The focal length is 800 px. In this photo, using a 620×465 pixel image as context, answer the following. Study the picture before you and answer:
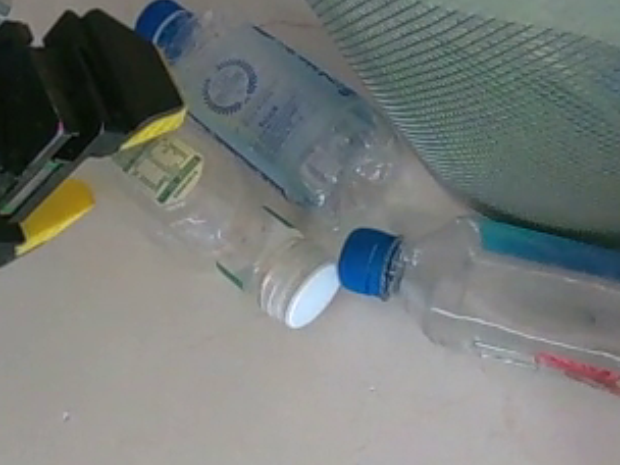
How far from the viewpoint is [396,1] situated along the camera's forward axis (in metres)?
0.18

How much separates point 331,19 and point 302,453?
0.738 ft

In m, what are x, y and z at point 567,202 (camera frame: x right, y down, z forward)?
(0.091, -0.010, 0.299)

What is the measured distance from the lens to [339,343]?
15.65 inches

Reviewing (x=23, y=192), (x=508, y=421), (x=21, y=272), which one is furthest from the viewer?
(x=21, y=272)

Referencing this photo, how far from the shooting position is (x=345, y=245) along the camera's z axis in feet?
1.21

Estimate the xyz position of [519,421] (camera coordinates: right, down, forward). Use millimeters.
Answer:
(93, 85, 364)

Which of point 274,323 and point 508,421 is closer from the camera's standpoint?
point 508,421

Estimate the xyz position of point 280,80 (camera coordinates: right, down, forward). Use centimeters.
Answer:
(-1.5, -7.1, 38.5)

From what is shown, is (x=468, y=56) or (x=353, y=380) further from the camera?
(x=353, y=380)

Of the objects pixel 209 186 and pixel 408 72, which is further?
pixel 209 186

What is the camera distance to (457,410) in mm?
372

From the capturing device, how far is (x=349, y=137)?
367 mm

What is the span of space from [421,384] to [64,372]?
199 mm

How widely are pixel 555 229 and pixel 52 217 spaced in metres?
0.24

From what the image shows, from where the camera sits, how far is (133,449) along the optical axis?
413mm

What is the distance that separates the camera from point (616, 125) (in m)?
0.21

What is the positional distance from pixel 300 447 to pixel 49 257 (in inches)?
7.48

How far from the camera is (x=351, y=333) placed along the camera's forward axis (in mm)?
397

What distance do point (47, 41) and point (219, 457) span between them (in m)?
0.21

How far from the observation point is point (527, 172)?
275 millimetres

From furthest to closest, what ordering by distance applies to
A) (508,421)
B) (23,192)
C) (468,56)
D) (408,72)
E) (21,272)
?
(21,272) → (508,421) → (23,192) → (408,72) → (468,56)

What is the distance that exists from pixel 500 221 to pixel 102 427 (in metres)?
0.23
